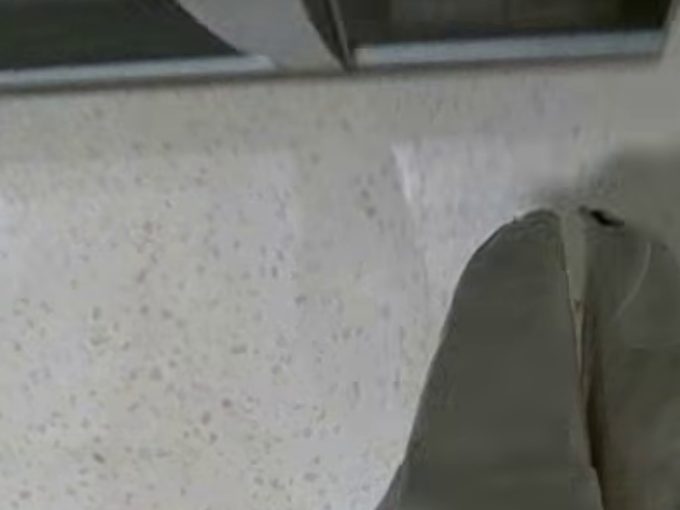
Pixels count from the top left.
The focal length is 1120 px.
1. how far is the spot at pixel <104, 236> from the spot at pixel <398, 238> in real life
9.5 cm
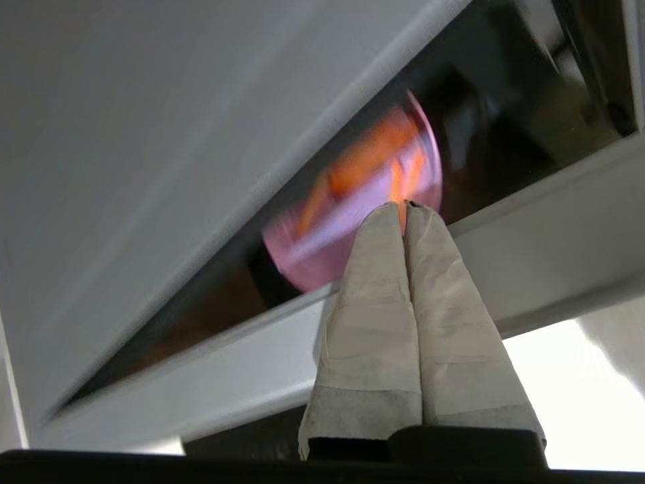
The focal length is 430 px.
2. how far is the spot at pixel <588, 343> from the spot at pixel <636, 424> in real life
6.7 cm
